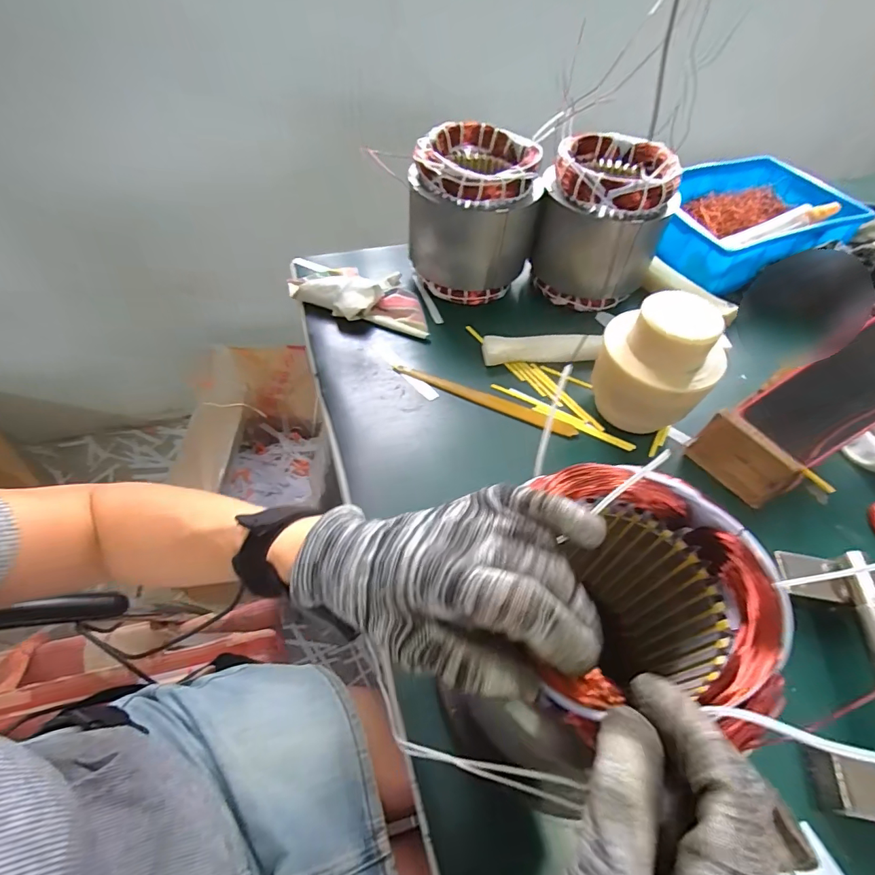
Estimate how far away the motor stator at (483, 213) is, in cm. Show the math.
Edge pixels: (474, 121), (474, 305)
Real size parallel to the image plane ~ 23.1 cm
Apparent size = 305 - 121 = 184 px
Focal length ~ 460 px
Distance = focal length * real size / apparent size = 460 * 23.1 / 184 = 57.8 cm
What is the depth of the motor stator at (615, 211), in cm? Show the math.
Edge pixels: (605, 132), (605, 311)
Real size parallel to the image plane ~ 22.5 cm
Apparent size = 311 - 132 = 179 px
Distance = focal length * real size / apparent size = 460 * 22.5 / 179 = 57.8 cm
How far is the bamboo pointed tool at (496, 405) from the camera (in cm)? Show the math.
Edge pixels: (395, 366), (577, 433)
Real size parallel to the image plane ~ 21.6 cm
Apparent size = sqrt((577 - 395)**2 + (433 - 366)**2) = 194 px
Distance = focal length * real size / apparent size = 460 * 21.6 / 194 = 51.2 cm
